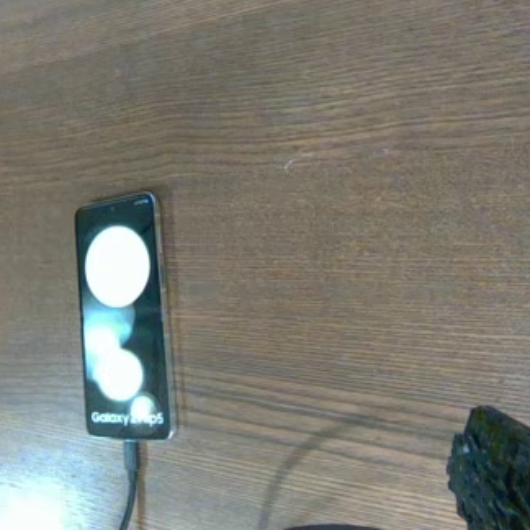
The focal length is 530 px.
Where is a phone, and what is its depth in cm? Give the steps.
Pixel: (126, 357)
Opposite edges: (118, 198), (131, 438)
Apparent size = √((131 - 118)² + (438 - 198)²) = 240 px
True size ≈ 16.3 cm
Depth = focal length · true size / apparent size = 530 · 16.3 / 240 = 36.0 cm
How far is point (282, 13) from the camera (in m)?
0.340
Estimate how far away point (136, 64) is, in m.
0.391
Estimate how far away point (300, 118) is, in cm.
32.7
